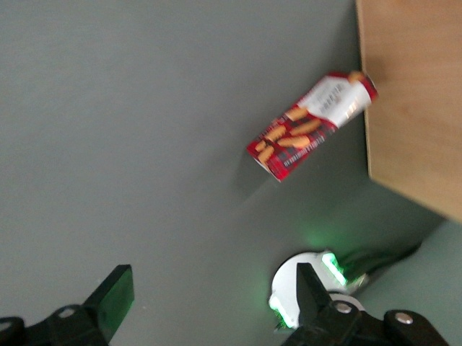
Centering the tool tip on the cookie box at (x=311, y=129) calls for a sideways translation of 137 mm to the right.
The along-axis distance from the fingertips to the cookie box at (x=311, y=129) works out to 291 mm.
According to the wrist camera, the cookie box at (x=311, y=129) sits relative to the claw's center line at 80 mm up.
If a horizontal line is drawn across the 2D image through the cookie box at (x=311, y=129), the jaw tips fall below it.
